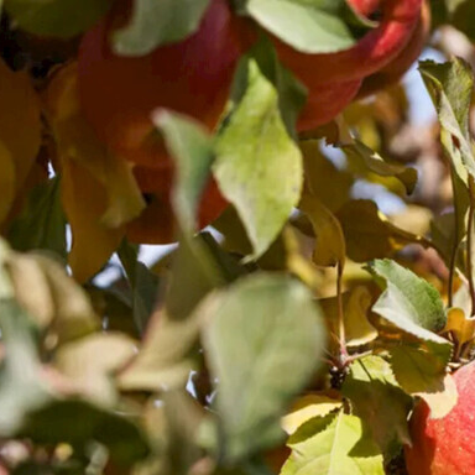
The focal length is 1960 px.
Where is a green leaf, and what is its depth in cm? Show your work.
Position in the image: (259, 155)
Edges: (259, 254), (264, 41)
Apparent span = √((264 - 259)² + (254 - 41)²) = 213 px
Actual span ≈ 6.4 cm
Distance from the camera = focal length × actual span / apparent span = 1960 × 6.4 / 213 = 58.9 cm
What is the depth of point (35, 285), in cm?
53.4
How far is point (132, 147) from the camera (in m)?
0.629
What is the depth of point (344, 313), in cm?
75.2
